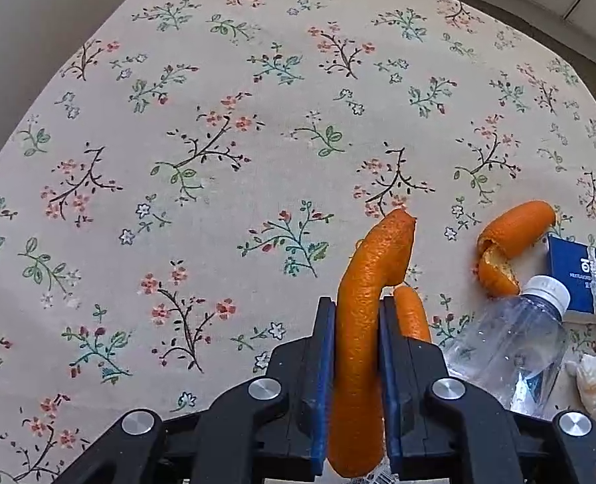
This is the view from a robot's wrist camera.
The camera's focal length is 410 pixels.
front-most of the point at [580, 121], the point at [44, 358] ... The point at [44, 358].
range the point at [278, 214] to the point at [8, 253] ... 17.1 centimetres.
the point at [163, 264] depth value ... 22.2 centimetres.
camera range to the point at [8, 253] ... 20.2 centimetres.
